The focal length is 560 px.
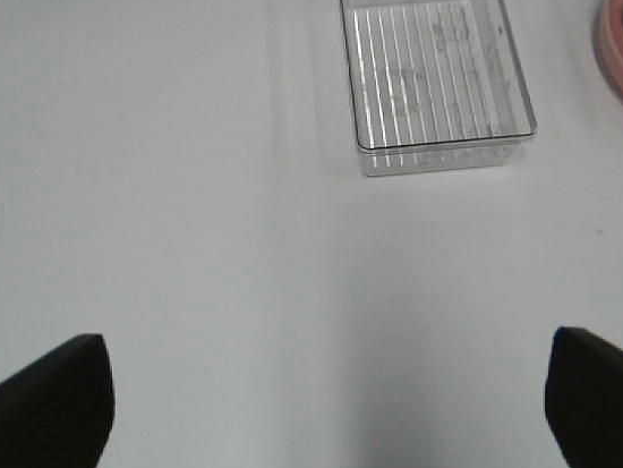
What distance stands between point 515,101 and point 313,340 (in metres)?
0.238

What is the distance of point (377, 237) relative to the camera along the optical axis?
1.401 feet

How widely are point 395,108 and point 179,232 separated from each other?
20.6cm

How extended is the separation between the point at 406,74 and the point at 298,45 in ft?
0.328

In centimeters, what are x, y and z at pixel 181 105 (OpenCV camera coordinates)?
(-11.0, -10.9, 48.0)

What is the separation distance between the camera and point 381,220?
43.2 cm

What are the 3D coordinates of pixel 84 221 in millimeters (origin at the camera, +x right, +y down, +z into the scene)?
(-176, -10, 443)

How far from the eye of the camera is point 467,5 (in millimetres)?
506

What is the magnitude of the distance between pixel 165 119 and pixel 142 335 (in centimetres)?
18.3

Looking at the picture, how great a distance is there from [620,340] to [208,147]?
1.120 feet

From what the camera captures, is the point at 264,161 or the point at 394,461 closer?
the point at 394,461

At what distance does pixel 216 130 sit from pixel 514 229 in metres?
0.253

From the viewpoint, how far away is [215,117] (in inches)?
18.69

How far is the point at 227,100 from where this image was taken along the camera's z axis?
0.481 metres

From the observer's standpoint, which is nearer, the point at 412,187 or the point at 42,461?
the point at 42,461

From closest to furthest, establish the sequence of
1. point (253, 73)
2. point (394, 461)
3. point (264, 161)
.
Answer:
1. point (394, 461)
2. point (264, 161)
3. point (253, 73)

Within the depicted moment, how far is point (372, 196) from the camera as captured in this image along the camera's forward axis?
44.0cm

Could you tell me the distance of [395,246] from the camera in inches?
16.68

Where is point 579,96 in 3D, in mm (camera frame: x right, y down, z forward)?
(226, -116, 467)

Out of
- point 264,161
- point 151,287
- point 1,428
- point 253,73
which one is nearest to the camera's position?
point 1,428

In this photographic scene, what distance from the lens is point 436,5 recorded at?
509 millimetres

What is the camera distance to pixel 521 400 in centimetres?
37.6

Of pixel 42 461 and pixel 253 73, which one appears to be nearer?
pixel 42 461
